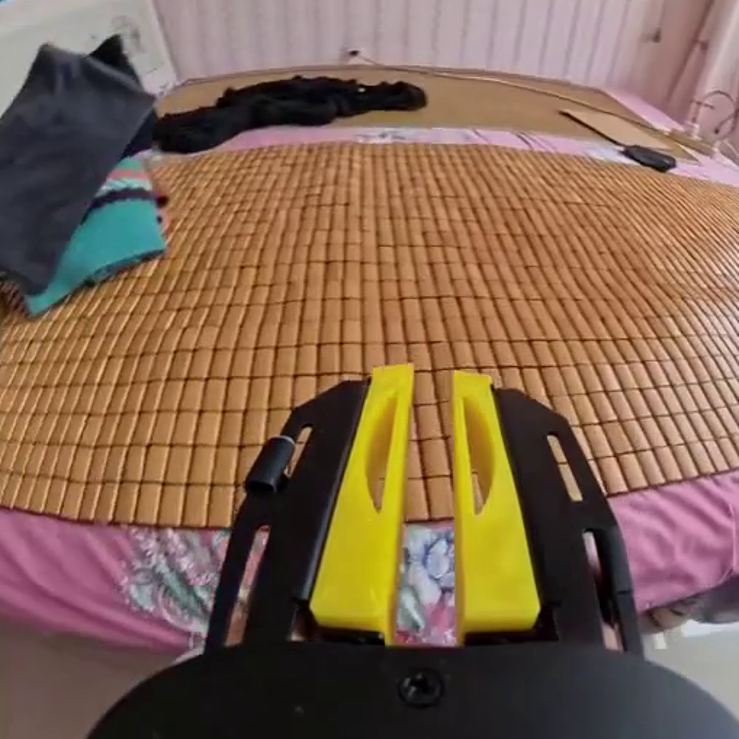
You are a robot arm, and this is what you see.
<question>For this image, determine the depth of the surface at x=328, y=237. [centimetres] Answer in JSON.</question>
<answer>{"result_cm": 69.3}</answer>
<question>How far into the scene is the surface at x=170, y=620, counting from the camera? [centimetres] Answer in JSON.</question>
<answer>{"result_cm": 33.7}</answer>
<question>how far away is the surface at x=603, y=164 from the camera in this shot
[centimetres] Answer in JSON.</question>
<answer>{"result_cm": 97.0}</answer>
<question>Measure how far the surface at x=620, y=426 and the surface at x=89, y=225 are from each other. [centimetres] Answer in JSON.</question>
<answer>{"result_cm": 86.5}</answer>
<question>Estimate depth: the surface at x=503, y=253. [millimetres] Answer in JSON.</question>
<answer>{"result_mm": 665}</answer>
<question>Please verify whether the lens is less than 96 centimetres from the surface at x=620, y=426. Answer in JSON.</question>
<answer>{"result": true}</answer>
